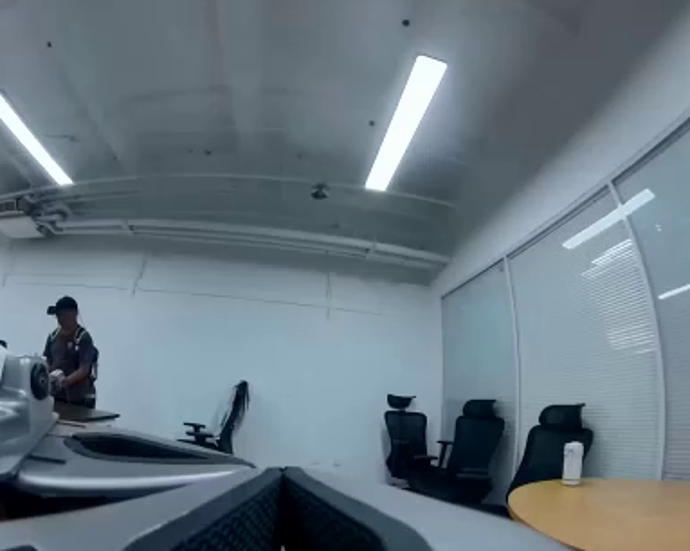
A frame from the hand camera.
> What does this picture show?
It shows an office-like room with a person in a cap on the left, several black office chairs, a round-edged wooden table and part of a grey machine in the foreground.
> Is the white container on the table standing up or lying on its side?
It is standing upright.
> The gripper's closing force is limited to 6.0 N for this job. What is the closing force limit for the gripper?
The closing force limit is 6.0 N.
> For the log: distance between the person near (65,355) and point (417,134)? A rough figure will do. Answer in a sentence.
I get 391 cm.
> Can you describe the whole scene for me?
This is a wide, low view of a room with pale walls, a grey ceiling with exposed pipes and bright strip lights. Black office chairs stand near the wall and a row of glass panels on the right, close to a wooden table. A person in a dark cap stands on the left, and grey machine parts fill the bottom of the view.
